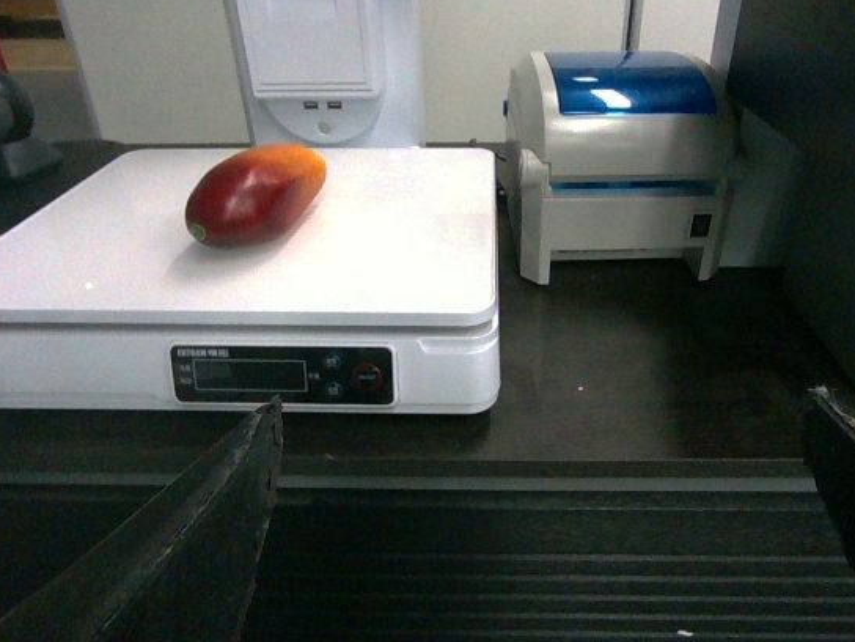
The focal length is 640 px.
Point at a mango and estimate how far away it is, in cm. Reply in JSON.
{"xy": [252, 197], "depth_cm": 40.0}
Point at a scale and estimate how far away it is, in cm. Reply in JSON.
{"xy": [178, 339], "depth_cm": 36.7}
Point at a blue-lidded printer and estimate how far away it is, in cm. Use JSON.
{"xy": [618, 137], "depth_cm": 48.9}
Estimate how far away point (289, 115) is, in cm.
65.4
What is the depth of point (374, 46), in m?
0.60
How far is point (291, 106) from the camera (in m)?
0.65
